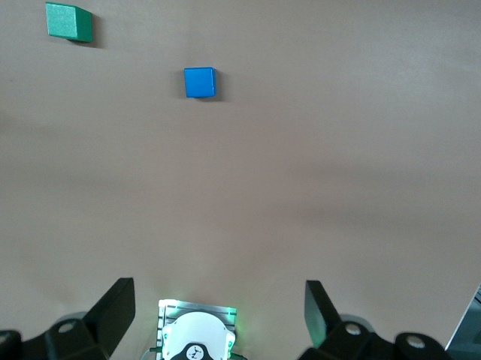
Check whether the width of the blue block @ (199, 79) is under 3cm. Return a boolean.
False
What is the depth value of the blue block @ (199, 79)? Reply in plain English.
Maybe 50.3cm.
